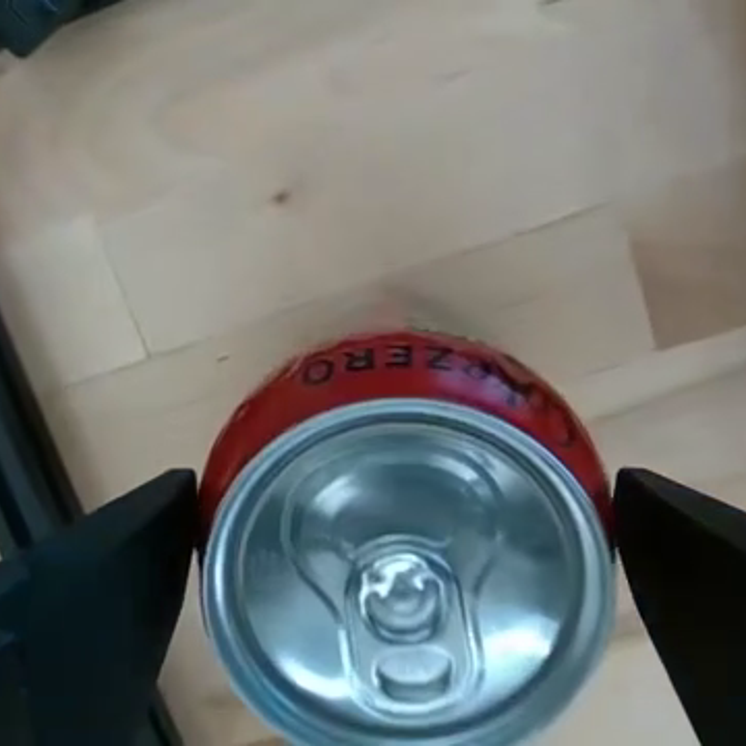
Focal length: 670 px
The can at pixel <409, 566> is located 0.016 metres from the end effector's fingertips.
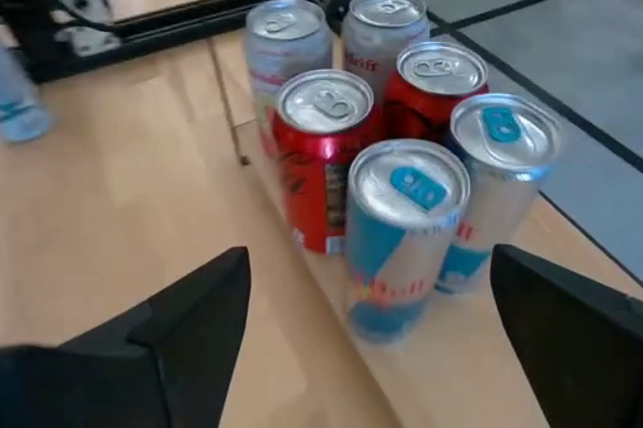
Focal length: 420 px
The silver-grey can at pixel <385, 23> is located 0.228 metres from the end effector's fingertips.
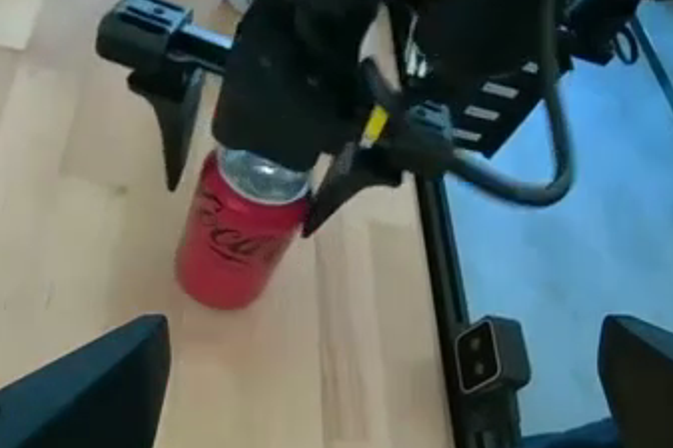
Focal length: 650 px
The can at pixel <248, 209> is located 0.246 metres from the end effector's fingertips.
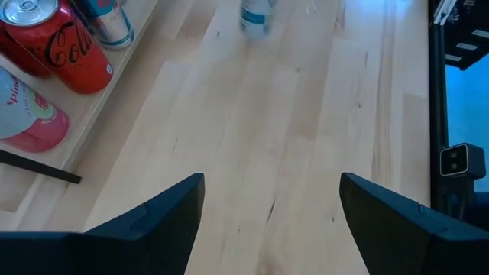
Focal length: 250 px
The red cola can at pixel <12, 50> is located 0.370 metres from the end effector's fingertips.
